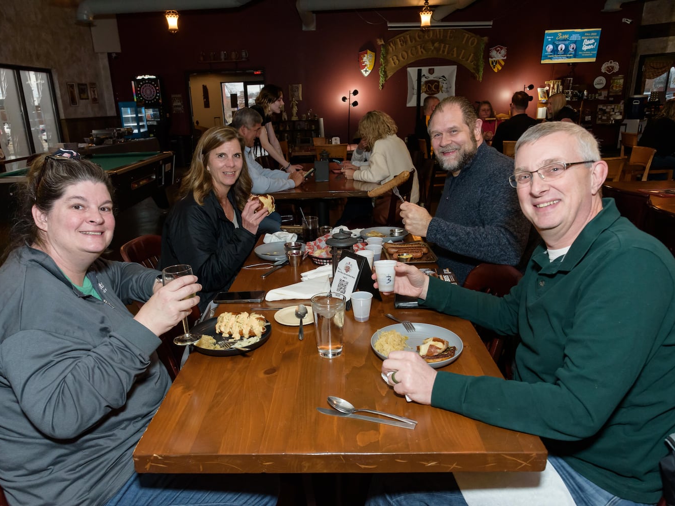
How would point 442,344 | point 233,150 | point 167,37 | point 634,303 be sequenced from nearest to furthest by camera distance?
point 634,303, point 442,344, point 233,150, point 167,37

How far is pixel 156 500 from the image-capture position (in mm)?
1268

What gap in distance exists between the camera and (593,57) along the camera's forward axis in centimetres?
1090

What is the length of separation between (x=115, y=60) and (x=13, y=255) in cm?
1216

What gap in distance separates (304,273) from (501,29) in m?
11.2

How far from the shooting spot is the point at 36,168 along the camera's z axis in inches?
53.4

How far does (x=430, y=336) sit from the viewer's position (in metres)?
1.48

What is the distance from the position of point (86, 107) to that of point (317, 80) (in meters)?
5.63

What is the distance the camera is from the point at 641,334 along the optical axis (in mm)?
1029

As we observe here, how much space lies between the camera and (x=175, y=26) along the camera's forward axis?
29.7ft

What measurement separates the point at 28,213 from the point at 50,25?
11.0m

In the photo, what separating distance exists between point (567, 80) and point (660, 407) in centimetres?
1178

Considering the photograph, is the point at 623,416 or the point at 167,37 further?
the point at 167,37

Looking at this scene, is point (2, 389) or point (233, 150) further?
point (233, 150)

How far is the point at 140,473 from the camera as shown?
1.32 metres

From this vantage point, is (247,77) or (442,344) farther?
(247,77)

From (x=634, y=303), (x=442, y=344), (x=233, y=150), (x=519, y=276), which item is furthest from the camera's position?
(x=233, y=150)

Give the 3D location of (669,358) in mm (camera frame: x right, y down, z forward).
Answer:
(803, 256, 1117)

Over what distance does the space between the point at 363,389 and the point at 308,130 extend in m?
10.7

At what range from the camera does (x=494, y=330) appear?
1648 millimetres

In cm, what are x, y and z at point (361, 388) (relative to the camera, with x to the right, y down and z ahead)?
(6, 36, 122)

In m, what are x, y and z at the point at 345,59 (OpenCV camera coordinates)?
(0.20, -4.77, 11.20)

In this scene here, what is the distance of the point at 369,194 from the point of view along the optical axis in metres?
4.00
